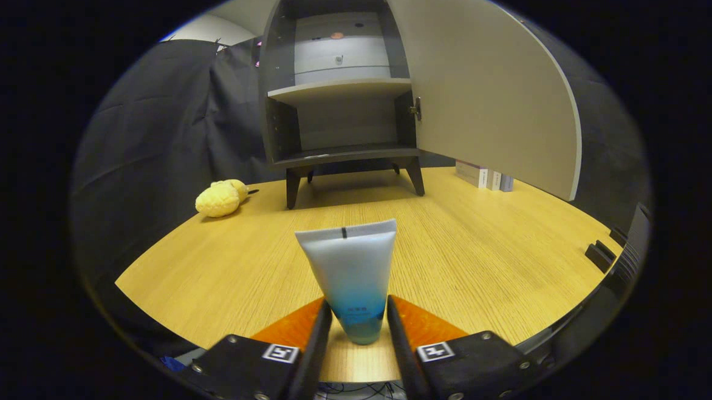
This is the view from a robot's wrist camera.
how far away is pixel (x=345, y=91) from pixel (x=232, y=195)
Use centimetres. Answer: Around 43.3 centimetres.
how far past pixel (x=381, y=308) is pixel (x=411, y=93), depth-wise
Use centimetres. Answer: Around 29.2 centimetres.
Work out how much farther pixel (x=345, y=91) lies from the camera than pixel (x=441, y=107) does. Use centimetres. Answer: Around 15.2 centimetres.
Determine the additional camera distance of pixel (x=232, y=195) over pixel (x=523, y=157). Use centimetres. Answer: Around 35.4 centimetres.
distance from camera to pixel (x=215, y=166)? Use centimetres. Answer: Around 79.7 centimetres.
